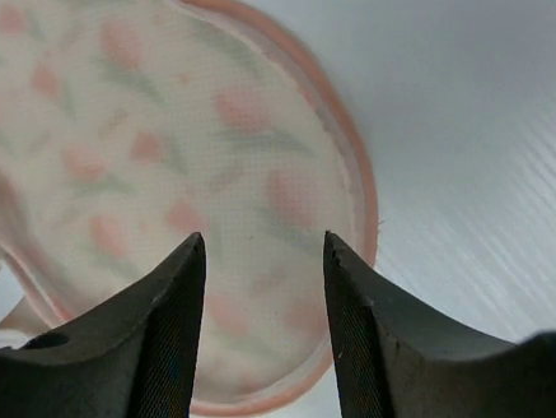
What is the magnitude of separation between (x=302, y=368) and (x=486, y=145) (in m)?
0.131

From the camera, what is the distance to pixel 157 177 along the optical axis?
0.830 feet

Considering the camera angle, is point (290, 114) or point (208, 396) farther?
point (208, 396)

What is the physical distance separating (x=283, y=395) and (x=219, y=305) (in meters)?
0.053

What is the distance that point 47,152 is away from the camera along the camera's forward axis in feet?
0.920

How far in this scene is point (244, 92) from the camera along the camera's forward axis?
225 millimetres

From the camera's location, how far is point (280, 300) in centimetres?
23.8

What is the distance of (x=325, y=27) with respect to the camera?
8.07 inches

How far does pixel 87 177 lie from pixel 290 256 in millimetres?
124

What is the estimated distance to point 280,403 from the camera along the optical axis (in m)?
0.249

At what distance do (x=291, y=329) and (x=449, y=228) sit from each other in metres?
0.088

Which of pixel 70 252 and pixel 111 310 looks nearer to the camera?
pixel 111 310

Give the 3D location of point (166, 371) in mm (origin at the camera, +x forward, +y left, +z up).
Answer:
(91, 20, -29)

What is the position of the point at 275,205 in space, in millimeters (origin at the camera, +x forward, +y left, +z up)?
(230, 1, 2)

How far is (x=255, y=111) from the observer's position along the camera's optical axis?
0.738 feet

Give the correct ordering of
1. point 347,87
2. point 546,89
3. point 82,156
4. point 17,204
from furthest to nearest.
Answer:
point 17,204
point 82,156
point 347,87
point 546,89

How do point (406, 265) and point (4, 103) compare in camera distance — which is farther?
point (4, 103)

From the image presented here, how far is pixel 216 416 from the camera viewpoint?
0.870 ft

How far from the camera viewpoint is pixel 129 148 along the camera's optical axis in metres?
0.257

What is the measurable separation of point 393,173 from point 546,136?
58mm

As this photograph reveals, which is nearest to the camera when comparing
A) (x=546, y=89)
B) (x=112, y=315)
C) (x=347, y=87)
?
(x=112, y=315)

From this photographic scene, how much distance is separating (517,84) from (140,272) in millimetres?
200

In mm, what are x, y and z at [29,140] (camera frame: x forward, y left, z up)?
(284, 145, 40)
